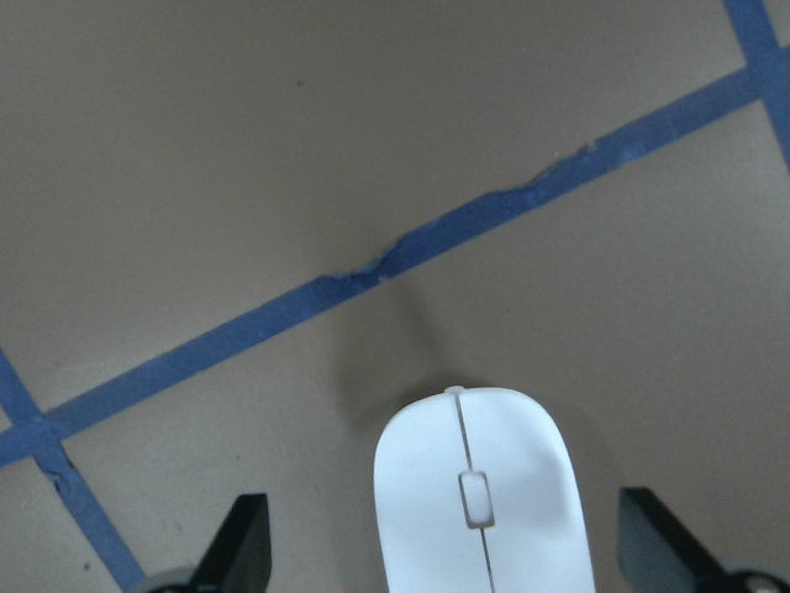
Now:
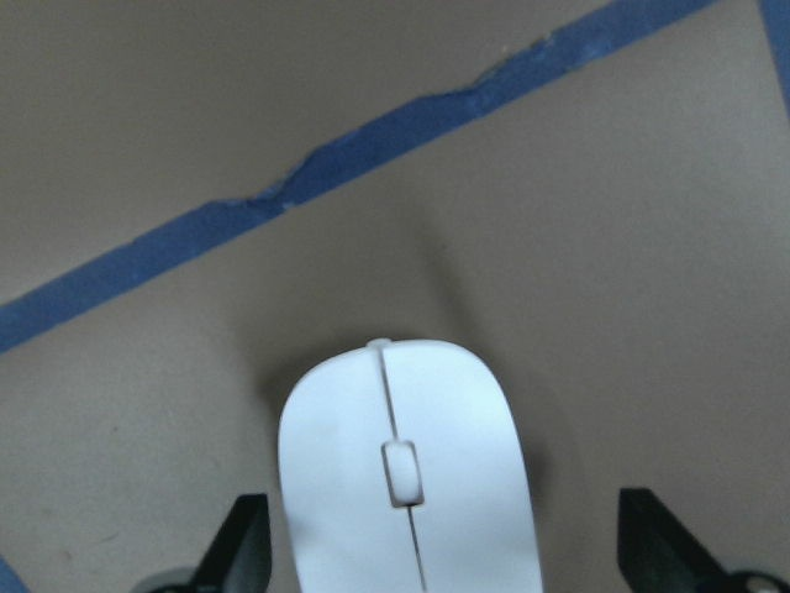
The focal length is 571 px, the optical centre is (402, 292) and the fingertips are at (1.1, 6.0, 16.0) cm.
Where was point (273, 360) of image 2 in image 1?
[367, 401]
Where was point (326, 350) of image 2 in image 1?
[411, 393]
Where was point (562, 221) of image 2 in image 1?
[607, 289]
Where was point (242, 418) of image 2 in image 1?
[340, 450]
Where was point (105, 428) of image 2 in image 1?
[230, 456]
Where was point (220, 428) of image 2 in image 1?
[322, 458]
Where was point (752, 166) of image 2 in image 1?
[770, 243]
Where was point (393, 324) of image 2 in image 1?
[465, 371]
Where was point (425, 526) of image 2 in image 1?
[495, 544]
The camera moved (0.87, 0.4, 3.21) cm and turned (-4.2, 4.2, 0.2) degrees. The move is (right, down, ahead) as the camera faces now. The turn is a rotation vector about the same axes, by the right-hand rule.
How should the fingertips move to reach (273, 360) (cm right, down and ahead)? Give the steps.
Same point in image 1: (367, 401)
Lens distortion: small
Without the rotation = (367, 401) rotated by (4.2, -4.2, -0.2) degrees = (326, 359)
Disparity in x = 326 - 273 = 53 px
Pixels from centre = 326 - 402 = -76 px
Depth = (focal length * move right - pixels from centre * move ahead) / disparity = (571 * 0.87 - (-76) * 3.21) / 53 = (496.77 - (-243.96)) / 53 = 740.73 / 53 = 14.0 cm
Right of the camera = (x - centre x) * depth / focal length = (273 - 402) * 14.0 / 571 = -3.2 cm
Down from the camera = (y - centre y) * depth / focal length = (360 - 292) * 14.0 / 571 = 1.7 cm
From the fingertips = (right, down, depth) - fingertips = (-3.2, 1.7, 14.0) - (1.1, 6.0, 16.0) = (-4.3, -4.3, -2.0) cm
Between the fingers? no
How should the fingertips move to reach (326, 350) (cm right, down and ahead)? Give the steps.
Same point in image 1: (411, 393)
Lens distortion: small
Without the rotation = (411, 393) rotated by (4.2, -4.2, -0.2) degrees = (369, 350)
Disparity in x = 369 - 326 = 43 px
Pixels from centre = 369 - 402 = -33 px
Depth = (focal length * move right - pixels from centre * move ahead) / disparity = (571 * 0.87 - (-33) * 3.21) / 43 = (496.77 - (-105.93)) / 43 = 602.7 / 43 = 14.0 cm
Right of the camera = (x - centre x) * depth / focal length = (326 - 402) * 14.0 / 571 = -1.9 cm
Down from the camera = (y - centre y) * depth / focal length = (350 - 292) * 14.0 / 571 = 1.4 cm
From the fingertips = (right, down, depth) - fingertips = (-1.9, 1.4, 14.0) - (1.1, 6.0, 16.0) = (-3.0, -4.6, -2.0) cm
Between the fingers? no
